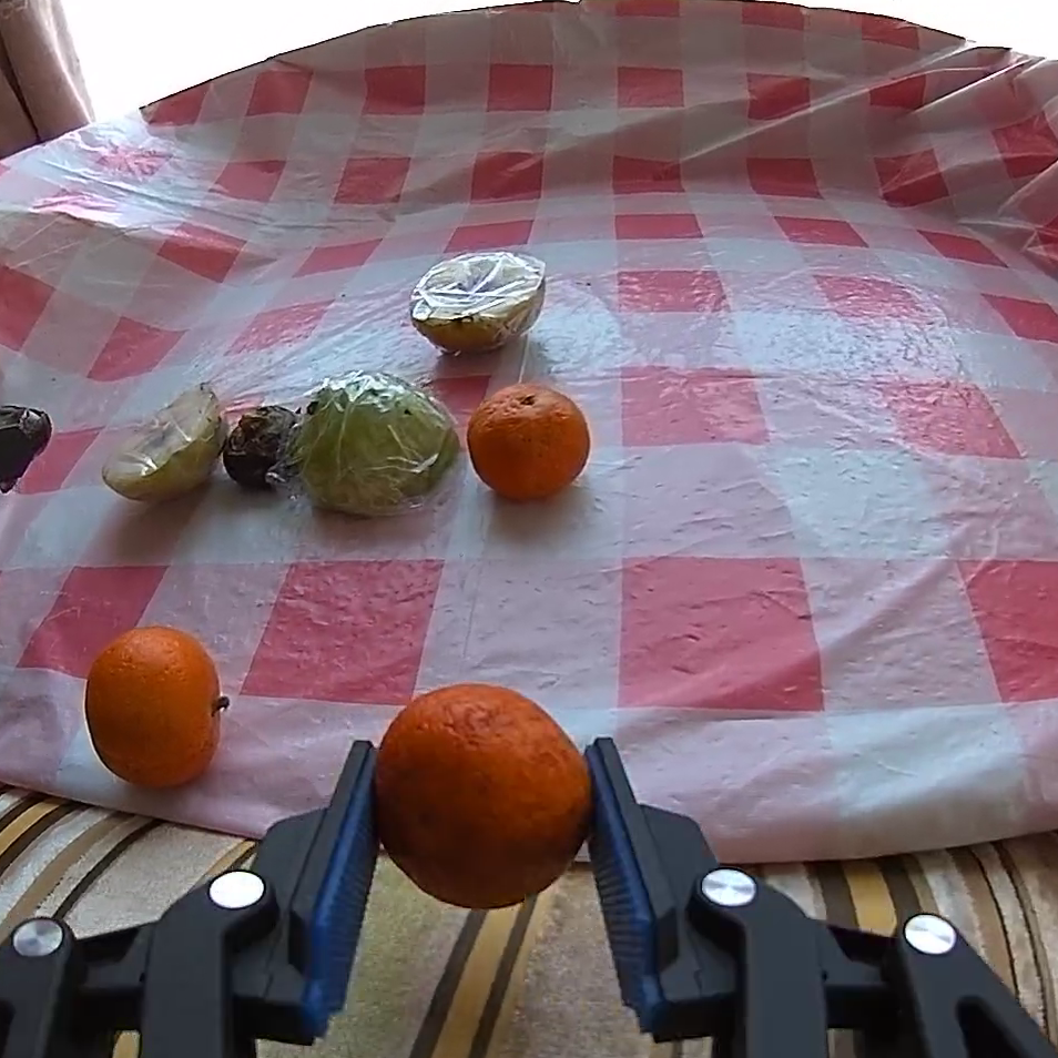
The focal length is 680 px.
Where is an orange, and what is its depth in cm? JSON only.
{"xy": [479, 786], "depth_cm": 9.9}
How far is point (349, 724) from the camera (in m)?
0.187
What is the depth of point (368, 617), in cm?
21.2
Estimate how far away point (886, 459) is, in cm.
22.0
